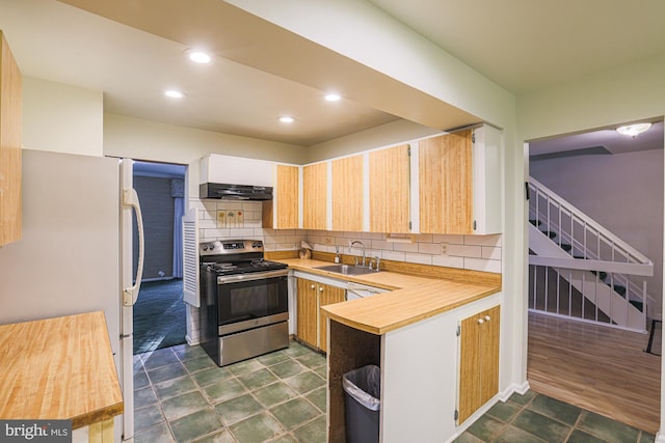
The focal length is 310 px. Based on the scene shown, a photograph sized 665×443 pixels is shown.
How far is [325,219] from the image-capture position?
357 centimetres

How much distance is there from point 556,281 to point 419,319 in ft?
16.0

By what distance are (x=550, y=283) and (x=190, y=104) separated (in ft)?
19.7

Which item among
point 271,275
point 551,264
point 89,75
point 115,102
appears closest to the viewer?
point 89,75

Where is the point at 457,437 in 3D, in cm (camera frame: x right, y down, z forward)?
(80, 139, 200)

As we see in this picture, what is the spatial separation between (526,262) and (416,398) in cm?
156

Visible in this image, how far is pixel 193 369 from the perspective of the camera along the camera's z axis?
2957 millimetres

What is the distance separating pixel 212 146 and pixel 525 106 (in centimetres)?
315

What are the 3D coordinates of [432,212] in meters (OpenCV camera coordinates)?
(0.82, -0.08, 2.54)

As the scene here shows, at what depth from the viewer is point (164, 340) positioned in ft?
12.1

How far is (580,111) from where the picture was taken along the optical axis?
2217 millimetres

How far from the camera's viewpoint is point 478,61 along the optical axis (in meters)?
2.00

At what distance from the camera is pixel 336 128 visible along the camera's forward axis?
11.6ft

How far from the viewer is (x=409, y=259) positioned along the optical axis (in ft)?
10.2

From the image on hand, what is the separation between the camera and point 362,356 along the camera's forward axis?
6.53ft

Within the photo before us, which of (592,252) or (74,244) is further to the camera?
(592,252)

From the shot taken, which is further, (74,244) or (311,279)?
(311,279)

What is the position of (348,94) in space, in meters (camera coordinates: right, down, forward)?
(0.09, -0.71, 1.74)

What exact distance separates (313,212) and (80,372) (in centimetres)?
281

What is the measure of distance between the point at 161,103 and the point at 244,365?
2.56 m

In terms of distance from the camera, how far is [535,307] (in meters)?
4.98

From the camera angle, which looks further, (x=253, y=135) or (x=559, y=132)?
(x=253, y=135)

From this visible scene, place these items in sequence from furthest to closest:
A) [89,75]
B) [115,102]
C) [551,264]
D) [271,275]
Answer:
[551,264] → [271,275] → [115,102] → [89,75]
